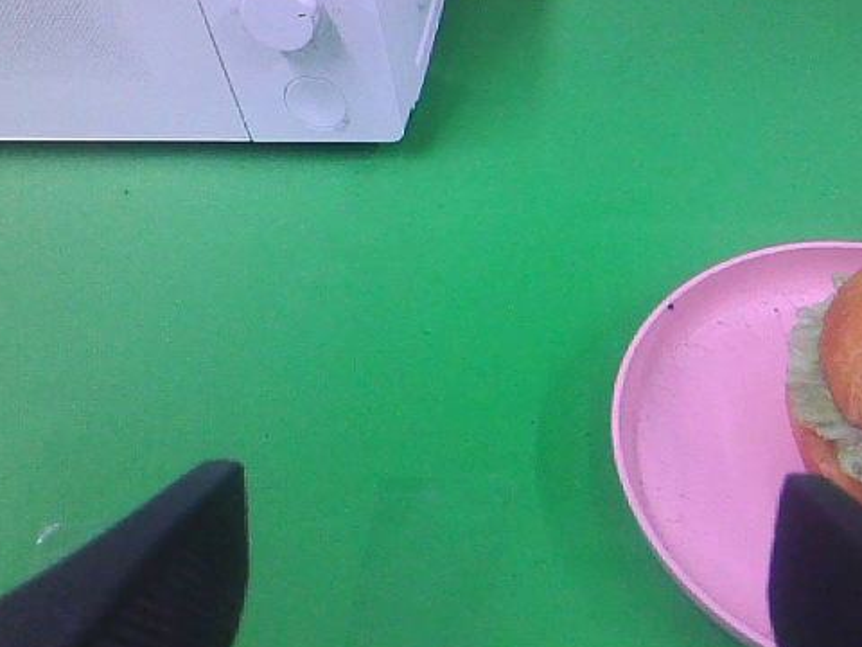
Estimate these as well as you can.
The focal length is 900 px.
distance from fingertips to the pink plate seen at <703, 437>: 28 cm
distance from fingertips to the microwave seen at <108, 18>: 45 cm
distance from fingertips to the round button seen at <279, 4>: 39 cm
